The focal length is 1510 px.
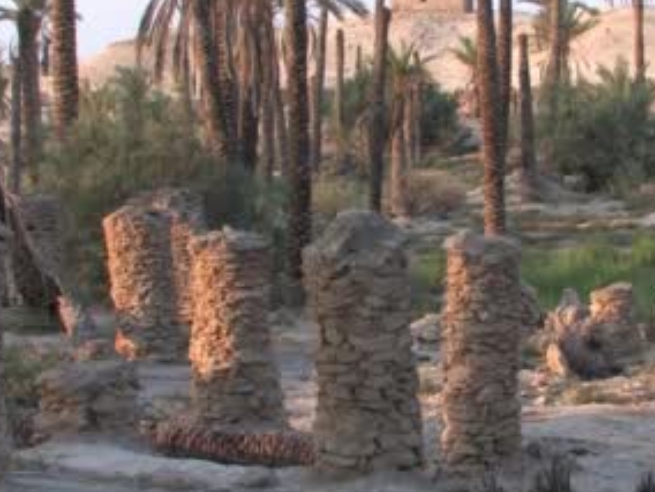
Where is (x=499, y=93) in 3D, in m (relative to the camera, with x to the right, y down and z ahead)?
(2.87, -2.54, 25.10)

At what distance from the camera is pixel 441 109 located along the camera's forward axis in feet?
178

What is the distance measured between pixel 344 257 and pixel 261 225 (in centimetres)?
1492

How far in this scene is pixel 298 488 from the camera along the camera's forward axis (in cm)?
1094

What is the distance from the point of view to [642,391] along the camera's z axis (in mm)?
17493

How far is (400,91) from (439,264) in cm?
1309

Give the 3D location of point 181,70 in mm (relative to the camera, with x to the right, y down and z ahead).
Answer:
(-3181, -3815, 33032)

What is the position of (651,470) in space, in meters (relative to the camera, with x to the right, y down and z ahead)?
(2.84, 1.97, 13.22)

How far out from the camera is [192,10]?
27107mm

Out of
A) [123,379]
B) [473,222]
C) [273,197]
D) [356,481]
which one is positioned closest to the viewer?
[356,481]

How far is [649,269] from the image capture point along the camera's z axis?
2692cm

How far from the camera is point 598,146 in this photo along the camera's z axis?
44001 millimetres

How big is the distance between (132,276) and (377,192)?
9468 millimetres

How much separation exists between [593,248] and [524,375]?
10.5m

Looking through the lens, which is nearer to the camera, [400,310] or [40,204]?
[400,310]

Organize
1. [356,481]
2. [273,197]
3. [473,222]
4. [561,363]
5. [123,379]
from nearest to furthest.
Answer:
[356,481], [123,379], [561,363], [273,197], [473,222]

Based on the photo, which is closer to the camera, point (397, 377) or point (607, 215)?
point (397, 377)

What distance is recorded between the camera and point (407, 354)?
37.2 feet

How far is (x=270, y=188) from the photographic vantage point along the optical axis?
27.3 metres

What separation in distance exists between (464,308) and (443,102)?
42.4m

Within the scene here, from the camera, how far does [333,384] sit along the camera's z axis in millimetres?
11284

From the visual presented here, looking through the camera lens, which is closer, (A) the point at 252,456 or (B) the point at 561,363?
(A) the point at 252,456

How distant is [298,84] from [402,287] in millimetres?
13922
